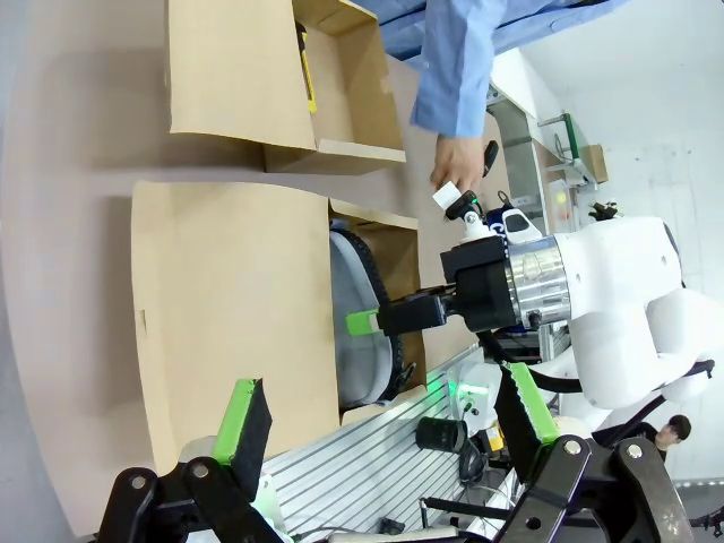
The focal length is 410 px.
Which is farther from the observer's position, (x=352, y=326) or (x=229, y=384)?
(x=352, y=326)

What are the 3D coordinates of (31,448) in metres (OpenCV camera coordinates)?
(-0.278, 0.144, 0.241)

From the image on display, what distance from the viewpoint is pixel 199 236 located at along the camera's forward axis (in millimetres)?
321

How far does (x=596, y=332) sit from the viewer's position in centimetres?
36.0

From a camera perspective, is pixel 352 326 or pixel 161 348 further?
pixel 352 326

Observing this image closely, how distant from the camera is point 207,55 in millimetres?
273

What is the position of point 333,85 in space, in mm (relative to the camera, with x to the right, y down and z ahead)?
(-44, -291, 575)

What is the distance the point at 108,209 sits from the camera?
32.2 centimetres

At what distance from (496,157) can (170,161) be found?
85.4 centimetres

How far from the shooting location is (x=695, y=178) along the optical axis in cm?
214.7

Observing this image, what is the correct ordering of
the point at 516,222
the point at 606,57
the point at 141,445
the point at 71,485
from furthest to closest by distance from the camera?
the point at 606,57 > the point at 516,222 > the point at 141,445 > the point at 71,485

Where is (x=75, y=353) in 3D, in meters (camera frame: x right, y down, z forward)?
(-0.247, 0.065, 0.289)

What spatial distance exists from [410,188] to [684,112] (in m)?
2.779

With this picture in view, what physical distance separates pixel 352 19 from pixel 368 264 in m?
0.382

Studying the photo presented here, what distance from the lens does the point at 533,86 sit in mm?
1851

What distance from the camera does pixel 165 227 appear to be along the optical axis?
303mm

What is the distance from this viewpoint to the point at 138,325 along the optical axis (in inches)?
10.97

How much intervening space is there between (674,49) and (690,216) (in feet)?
3.859

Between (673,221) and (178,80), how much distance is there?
3141 mm

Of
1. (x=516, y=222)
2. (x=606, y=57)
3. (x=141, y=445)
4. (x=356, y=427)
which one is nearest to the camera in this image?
(x=141, y=445)

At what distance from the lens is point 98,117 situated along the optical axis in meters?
0.313

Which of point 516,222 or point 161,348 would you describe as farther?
point 516,222

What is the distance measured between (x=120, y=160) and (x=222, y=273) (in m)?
0.155
